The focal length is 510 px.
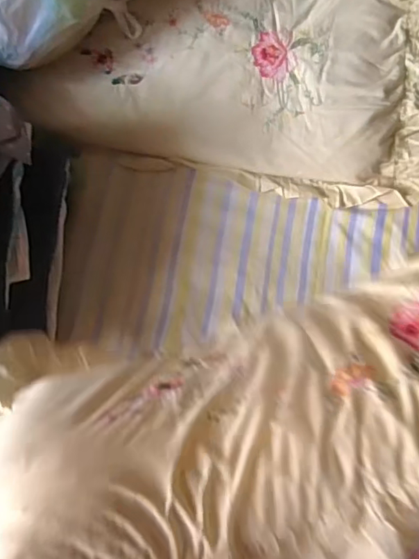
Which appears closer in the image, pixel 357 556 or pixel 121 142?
pixel 357 556

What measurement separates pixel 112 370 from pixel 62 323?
0.586 feet

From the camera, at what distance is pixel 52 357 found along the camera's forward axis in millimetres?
637

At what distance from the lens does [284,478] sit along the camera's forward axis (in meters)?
0.371

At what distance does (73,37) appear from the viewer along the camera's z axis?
708 mm

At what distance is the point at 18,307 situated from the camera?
0.641 meters

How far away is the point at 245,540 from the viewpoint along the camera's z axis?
36.4 cm

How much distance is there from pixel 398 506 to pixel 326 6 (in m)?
0.705

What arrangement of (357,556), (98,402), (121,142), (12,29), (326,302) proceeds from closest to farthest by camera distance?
1. (357,556)
2. (98,402)
3. (326,302)
4. (12,29)
5. (121,142)

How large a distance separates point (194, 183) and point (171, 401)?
38.0 cm

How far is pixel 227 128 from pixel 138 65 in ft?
0.540

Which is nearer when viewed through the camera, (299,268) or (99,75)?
(299,268)

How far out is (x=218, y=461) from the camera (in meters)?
0.381

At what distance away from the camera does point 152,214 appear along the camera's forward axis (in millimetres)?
736

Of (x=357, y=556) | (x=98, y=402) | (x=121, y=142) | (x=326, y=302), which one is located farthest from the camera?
(x=121, y=142)

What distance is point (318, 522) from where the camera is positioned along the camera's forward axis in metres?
0.368

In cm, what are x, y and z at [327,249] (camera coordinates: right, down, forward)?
(16.6, -4.2, 69.9)

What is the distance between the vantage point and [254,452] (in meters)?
0.383

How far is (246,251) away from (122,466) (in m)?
0.388

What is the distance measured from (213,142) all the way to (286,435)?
0.481 metres

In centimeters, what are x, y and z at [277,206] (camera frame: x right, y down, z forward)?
(9.8, -10.3, 71.2)

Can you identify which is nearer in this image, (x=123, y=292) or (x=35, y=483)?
(x=35, y=483)

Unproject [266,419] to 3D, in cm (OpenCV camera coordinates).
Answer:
(4.6, 11.2, 40.0)
